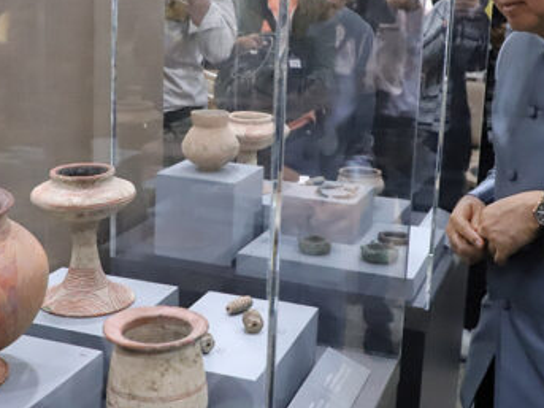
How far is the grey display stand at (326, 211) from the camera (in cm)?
173.5
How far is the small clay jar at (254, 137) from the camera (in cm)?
157.6
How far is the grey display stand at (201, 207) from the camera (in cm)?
166.3
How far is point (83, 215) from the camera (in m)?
1.50
